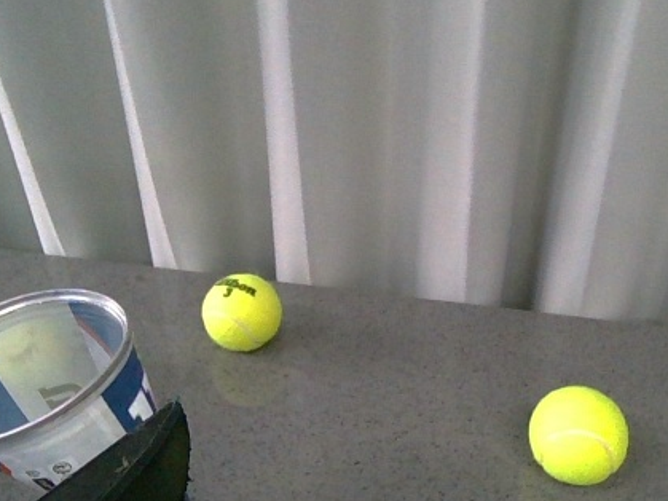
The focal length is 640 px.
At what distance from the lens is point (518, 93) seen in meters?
0.543

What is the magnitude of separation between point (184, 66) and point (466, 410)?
0.403 metres

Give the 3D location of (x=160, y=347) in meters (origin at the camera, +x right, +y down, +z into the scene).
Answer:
(-0.159, 0.090, 0.597)

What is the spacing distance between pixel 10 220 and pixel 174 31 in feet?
1.108

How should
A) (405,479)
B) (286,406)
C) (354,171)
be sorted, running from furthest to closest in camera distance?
(354,171), (286,406), (405,479)

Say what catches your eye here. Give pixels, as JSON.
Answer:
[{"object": "tennis can", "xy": [32, 404]}]

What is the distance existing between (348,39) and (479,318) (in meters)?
0.291

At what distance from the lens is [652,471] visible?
1.428 ft

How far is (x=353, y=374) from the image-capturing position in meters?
0.552

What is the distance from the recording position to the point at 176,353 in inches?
23.18

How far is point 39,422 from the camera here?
0.216 metres

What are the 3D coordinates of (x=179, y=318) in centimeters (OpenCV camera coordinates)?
(-15.1, 6.8, 64.0)

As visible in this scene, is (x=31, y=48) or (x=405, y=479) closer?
(x=405, y=479)

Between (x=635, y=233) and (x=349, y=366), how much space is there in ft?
0.961

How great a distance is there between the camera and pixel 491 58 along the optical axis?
20.56 inches

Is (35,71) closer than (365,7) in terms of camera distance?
No

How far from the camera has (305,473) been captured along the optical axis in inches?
17.90

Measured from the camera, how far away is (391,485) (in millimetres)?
439
